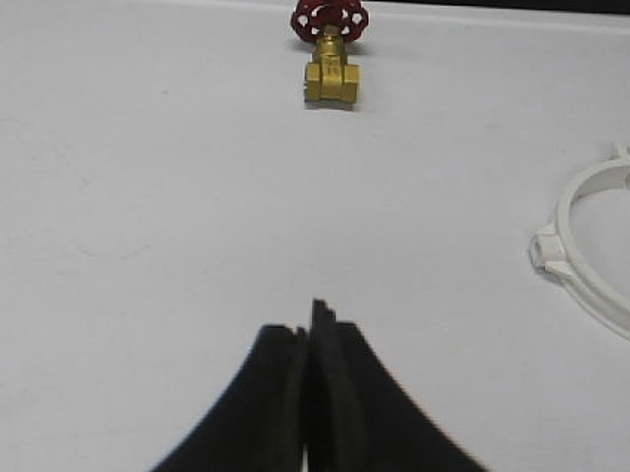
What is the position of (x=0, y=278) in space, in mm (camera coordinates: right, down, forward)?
(-157, 21, 365)

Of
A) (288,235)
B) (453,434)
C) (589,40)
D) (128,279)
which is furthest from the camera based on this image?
(589,40)

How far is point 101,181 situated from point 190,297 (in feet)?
0.31

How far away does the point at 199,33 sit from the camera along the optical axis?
1.642 feet

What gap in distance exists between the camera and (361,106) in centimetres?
47.0

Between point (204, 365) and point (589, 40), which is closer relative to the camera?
point (204, 365)

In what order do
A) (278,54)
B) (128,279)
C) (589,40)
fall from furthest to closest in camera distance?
1. (589,40)
2. (278,54)
3. (128,279)

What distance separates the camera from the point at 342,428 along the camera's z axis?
8.7cm

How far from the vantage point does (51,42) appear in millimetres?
479

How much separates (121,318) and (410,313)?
0.475ft

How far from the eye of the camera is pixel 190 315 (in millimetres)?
362

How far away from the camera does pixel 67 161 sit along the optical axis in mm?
417

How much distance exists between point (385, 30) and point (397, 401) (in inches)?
18.19

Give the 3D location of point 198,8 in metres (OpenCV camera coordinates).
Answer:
(-0.084, -0.164, 0.518)

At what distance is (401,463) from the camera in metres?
0.08

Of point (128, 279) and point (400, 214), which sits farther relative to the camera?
point (400, 214)

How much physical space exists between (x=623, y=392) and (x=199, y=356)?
20.4 centimetres

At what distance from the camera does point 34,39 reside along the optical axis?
0.48 m

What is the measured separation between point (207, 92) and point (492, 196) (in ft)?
0.62

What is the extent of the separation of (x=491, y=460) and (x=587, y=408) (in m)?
0.06

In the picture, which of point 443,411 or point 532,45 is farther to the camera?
point 532,45

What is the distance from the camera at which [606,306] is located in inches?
14.89

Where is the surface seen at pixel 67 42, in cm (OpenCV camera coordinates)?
(-16.5, -12.9, 48.1)
